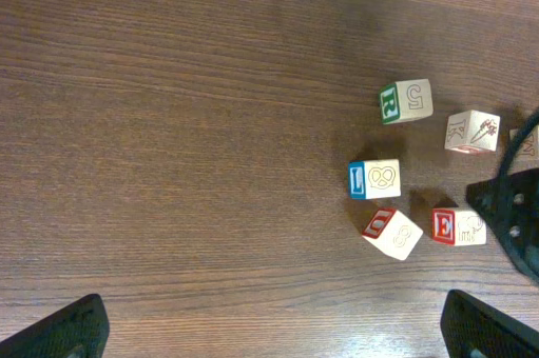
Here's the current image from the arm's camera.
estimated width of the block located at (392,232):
0.039 m
